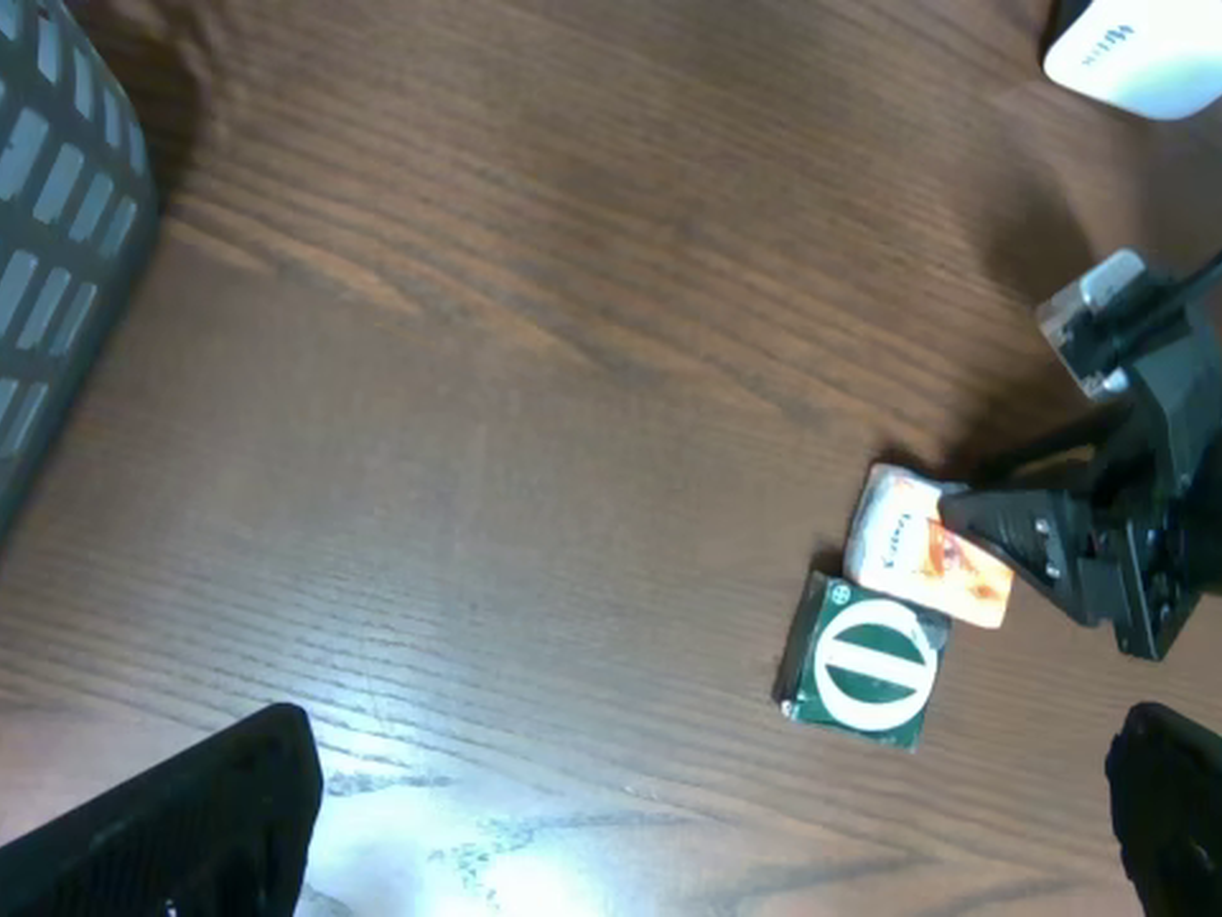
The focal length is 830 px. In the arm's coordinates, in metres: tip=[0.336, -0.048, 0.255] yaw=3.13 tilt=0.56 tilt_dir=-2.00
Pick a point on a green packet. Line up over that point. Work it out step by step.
Green packet: pixel (866, 645)
Where the gripper would land: (552, 572)
Error right in the picture: about 0.131 m
Error up in the picture: about -0.031 m
Picture right, in the arm's axes = (cos(yaw), sin(yaw)) = (cos(3.13), sin(3.13)) = (-1.000, 0.012)
Picture up, in the arm's axes = (-sin(yaw), cos(yaw)) = (-0.012, -1.000)
Move = error right * picture right + error up * picture up = 0.131 * (-1.000, 0.012) + (-0.031) * (-0.012, -1.000) = (-0.131, 0.033) m
Goal = tip + move = (0.336, -0.048) + (-0.131, 0.033) = (0.205, -0.015) m
Distance to move = sqrt((-0.131)^2 + 0.033^2) = 0.135 m
Lined up already (within 0.02 m)? 0.135 >= 0.02, so no
